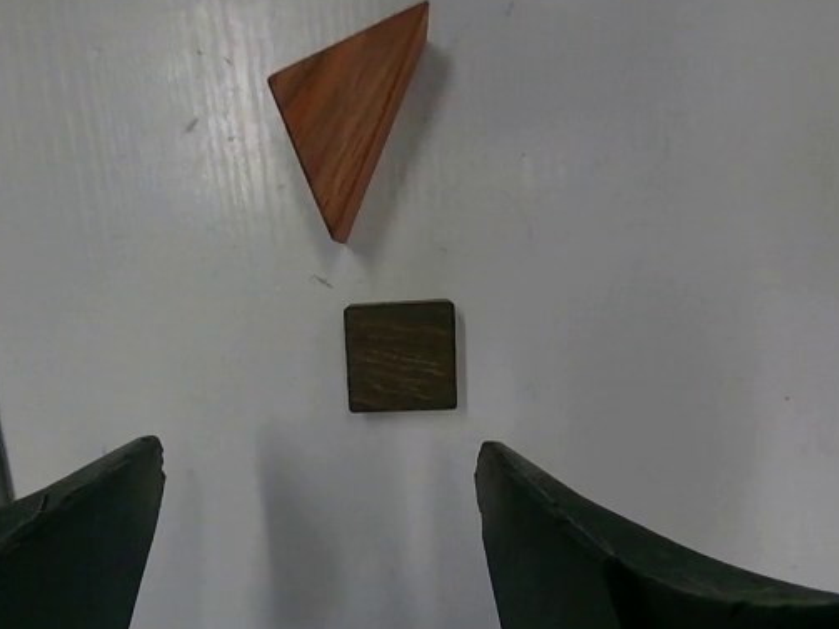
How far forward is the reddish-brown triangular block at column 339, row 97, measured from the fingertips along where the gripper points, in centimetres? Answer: 7 cm
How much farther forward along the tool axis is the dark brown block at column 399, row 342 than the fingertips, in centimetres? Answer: 4 cm
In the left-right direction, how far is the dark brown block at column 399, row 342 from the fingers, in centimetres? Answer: 2 cm right
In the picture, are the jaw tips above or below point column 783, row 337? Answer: below
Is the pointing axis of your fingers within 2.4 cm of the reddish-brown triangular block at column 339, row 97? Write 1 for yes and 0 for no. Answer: 0
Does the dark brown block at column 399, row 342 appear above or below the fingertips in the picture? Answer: above
